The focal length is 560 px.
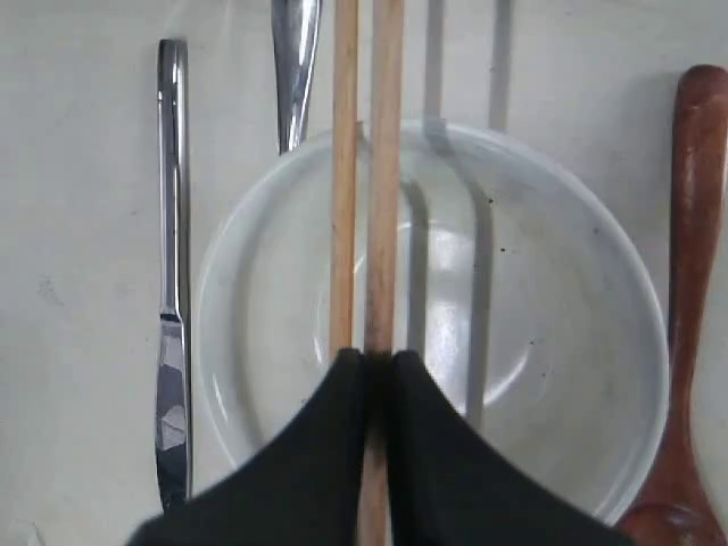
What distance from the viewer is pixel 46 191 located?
25.9cm

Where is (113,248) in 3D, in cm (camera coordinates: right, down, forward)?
(-11.0, -0.1, 24.9)

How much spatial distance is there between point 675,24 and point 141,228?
21.2cm

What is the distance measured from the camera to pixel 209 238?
0.766 ft

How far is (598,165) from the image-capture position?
0.598 feet

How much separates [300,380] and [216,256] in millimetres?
59

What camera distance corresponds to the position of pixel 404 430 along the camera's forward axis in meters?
0.086

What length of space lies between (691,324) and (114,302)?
225 mm

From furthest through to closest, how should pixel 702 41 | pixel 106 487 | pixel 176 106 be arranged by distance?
pixel 106 487
pixel 176 106
pixel 702 41

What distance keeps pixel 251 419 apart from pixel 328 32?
141mm

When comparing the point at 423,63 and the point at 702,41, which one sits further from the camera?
the point at 423,63

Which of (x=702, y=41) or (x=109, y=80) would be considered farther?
(x=109, y=80)

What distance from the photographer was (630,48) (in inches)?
6.94

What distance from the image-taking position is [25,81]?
10.13 inches

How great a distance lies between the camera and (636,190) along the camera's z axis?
0.179 metres

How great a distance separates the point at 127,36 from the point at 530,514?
24.1 centimetres

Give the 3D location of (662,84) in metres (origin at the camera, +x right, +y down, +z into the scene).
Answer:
(0.092, -0.051, 0.174)

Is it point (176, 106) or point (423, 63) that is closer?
point (423, 63)

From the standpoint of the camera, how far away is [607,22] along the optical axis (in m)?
0.178

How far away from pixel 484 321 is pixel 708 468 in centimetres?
8.3

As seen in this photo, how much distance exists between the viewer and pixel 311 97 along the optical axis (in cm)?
21.3

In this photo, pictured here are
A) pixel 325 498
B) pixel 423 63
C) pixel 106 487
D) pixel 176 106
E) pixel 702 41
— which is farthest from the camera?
pixel 106 487

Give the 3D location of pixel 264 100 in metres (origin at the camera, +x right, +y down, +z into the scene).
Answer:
(-0.038, -0.058, 0.219)
